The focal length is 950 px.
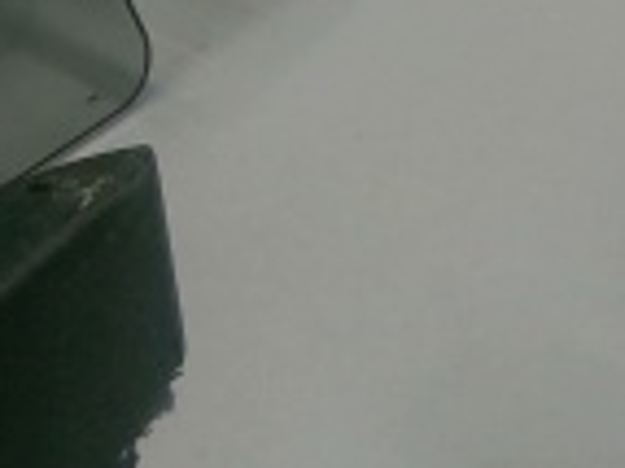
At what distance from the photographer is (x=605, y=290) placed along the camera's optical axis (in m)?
0.163

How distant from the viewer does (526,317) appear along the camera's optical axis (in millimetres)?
165

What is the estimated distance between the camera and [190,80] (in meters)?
0.253

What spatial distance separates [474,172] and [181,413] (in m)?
0.073

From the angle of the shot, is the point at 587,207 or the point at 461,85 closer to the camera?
the point at 587,207

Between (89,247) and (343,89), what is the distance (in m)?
0.165

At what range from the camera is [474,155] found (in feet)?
0.657

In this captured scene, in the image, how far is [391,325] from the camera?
0.570 ft

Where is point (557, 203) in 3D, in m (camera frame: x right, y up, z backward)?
(0.048, 0.006, -0.182)

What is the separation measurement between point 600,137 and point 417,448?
0.259ft

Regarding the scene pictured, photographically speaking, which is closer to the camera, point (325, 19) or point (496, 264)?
point (496, 264)

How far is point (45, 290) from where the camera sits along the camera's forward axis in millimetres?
69

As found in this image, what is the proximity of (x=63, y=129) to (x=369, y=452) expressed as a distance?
0.409 ft

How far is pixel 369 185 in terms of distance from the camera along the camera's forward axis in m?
0.204

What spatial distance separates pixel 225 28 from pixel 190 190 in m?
0.066

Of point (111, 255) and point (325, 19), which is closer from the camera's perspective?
point (111, 255)

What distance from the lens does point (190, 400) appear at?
17.6cm

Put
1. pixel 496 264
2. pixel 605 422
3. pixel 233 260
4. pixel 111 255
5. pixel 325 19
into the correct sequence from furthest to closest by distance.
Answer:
pixel 325 19, pixel 233 260, pixel 496 264, pixel 605 422, pixel 111 255

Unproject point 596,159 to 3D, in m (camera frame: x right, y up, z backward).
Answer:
(0.058, 0.015, -0.188)

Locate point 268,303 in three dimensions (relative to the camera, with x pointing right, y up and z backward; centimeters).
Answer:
(-0.7, -1.3, -18.7)

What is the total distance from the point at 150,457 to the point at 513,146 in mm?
92

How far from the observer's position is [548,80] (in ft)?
0.691

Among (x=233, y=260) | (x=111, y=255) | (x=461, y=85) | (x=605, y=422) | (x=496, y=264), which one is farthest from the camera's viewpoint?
(x=461, y=85)
